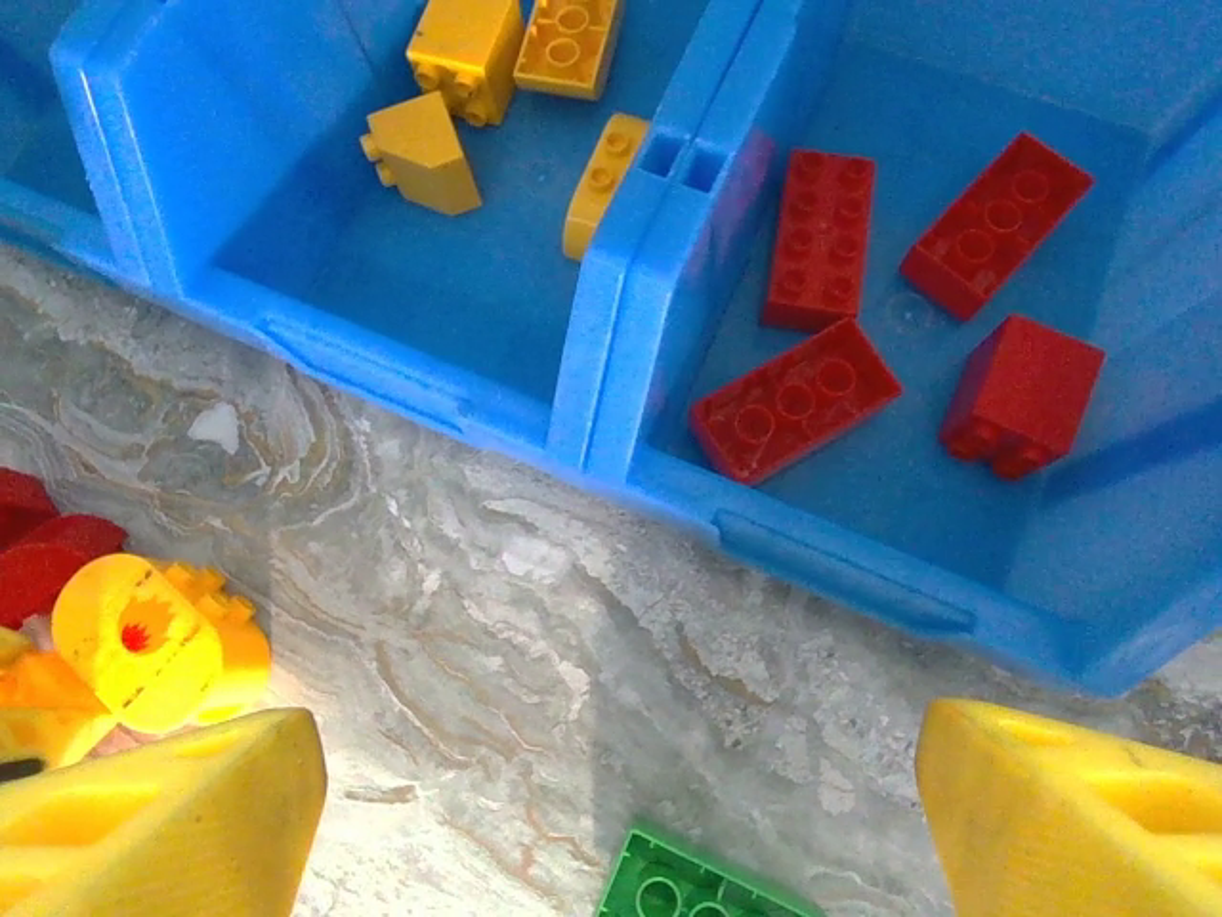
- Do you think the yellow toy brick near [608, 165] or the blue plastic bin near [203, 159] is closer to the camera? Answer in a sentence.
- Looking at the yellow toy brick near [608, 165] and the blue plastic bin near [203, 159], what sits nearer the lens is the blue plastic bin.
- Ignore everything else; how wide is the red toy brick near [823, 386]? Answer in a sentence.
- Width-wise, the red toy brick near [823, 386] comes in at 0.033 metres.
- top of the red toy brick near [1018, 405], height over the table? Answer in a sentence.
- The top of the red toy brick near [1018, 405] is 0.033 metres above the table.
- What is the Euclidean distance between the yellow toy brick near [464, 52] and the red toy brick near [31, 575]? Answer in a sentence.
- The distance separating the yellow toy brick near [464, 52] and the red toy brick near [31, 575] is roughly 0.238 metres.
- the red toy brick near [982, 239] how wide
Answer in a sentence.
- The breadth of the red toy brick near [982, 239] is about 0.032 metres.
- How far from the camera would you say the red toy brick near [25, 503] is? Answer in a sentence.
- From the lens, the red toy brick near [25, 503] is about 0.263 metres away.
